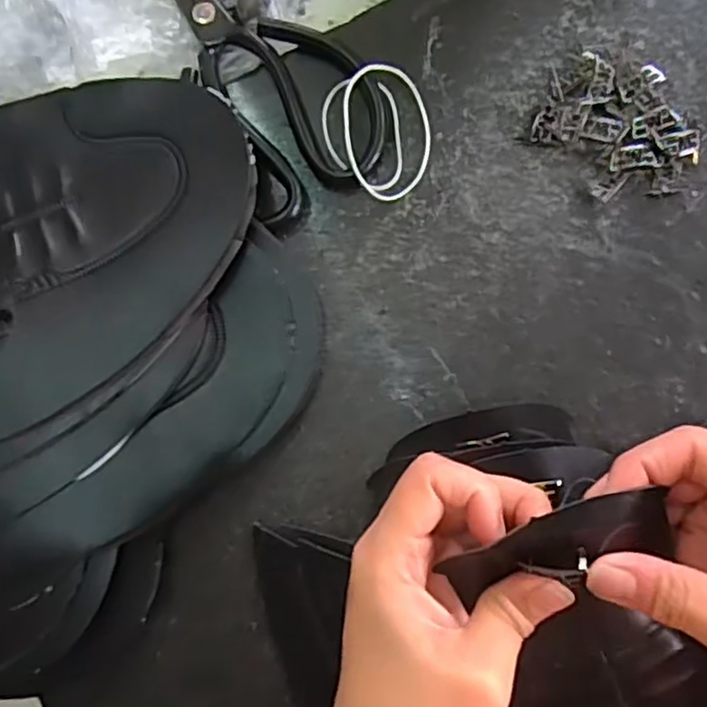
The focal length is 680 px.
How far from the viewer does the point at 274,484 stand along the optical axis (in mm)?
335

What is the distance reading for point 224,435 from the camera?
0.324m

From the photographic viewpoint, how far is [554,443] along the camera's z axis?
316 mm

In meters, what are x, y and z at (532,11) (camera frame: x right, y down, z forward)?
(0.090, -0.173, 0.336)

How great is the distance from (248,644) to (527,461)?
0.515ft

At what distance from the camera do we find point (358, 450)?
33.3cm

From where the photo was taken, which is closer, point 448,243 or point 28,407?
point 28,407

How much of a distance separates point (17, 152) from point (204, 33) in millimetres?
113

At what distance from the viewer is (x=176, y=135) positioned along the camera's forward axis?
332 mm

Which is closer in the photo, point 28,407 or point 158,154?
point 28,407

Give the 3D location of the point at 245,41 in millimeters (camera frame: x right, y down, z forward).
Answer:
(-56, -161, 347)

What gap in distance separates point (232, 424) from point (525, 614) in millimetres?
156

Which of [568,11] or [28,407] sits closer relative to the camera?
[28,407]

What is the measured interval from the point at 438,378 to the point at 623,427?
0.089 m

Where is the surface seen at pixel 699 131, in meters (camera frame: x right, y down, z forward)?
(0.168, -0.107, 0.324)

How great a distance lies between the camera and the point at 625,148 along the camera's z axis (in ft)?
1.061

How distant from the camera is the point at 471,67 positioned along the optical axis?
33.9 cm

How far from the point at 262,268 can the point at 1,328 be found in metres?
0.117

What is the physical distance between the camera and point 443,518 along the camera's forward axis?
249 millimetres

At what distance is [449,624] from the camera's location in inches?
9.45
